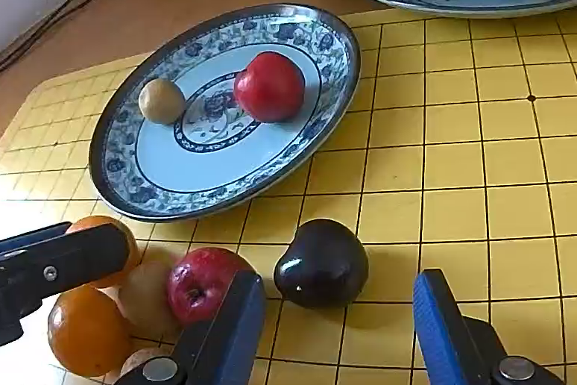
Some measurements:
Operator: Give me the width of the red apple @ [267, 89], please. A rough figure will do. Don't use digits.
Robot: Three centimetres
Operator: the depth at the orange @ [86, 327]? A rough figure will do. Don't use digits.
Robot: Fourteen centimetres
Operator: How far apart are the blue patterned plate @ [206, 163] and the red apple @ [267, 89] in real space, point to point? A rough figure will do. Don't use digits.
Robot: Five centimetres
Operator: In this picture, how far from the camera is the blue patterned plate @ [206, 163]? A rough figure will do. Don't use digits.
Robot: Twenty centimetres
